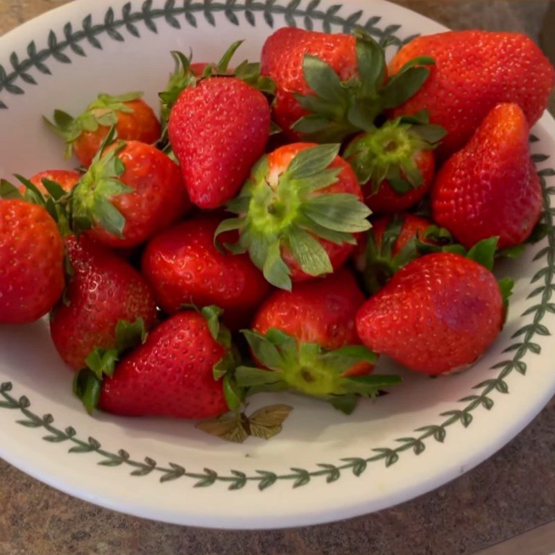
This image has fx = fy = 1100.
**Question:** Tell me how far it is between the strawberry at (333, 82) and the green calyx at (309, 370).
**Answer:** 8.1 cm or so.

**Question:** How long is the green calyx at (309, 370), as best you can tell?
**Answer:** Best guess, 4.4 cm.

**Question:** how long is the strawberry at (333, 82)
**Answer:** Maybe 4.5 cm.

